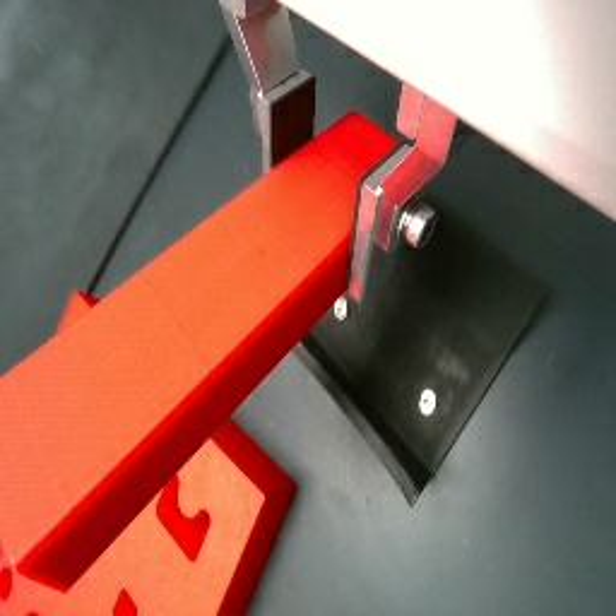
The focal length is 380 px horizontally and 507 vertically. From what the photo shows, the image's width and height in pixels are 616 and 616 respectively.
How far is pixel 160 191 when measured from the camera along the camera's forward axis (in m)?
0.377

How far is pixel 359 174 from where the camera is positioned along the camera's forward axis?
157mm

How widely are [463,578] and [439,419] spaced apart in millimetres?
71

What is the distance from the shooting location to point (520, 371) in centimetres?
22.8

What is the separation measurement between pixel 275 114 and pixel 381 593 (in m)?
0.224

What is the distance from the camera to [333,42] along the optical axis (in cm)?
32.2

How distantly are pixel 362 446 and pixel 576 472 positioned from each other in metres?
0.123

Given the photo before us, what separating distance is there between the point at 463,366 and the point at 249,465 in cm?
14.7

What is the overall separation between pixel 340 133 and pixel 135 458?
0.128 meters

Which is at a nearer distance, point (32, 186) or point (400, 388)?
point (400, 388)

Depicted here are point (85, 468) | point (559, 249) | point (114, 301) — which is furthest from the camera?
point (559, 249)

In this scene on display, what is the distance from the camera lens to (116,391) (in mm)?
107

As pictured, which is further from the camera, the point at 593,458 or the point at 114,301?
the point at 593,458

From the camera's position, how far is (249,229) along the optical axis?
13.8 cm

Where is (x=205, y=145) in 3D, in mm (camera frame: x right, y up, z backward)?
(-92, 119, -362)

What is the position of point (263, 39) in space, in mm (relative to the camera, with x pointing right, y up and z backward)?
(-14, 73, -135)

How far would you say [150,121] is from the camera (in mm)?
364

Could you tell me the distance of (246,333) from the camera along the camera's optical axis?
0.391ft

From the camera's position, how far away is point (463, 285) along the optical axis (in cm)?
23.2

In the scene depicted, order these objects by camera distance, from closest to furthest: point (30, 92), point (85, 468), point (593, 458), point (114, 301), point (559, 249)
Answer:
point (85, 468) < point (114, 301) < point (593, 458) < point (559, 249) < point (30, 92)

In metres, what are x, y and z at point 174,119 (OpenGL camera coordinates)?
(-0.125, 0.141, -0.369)

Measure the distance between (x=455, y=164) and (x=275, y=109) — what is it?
0.556 feet
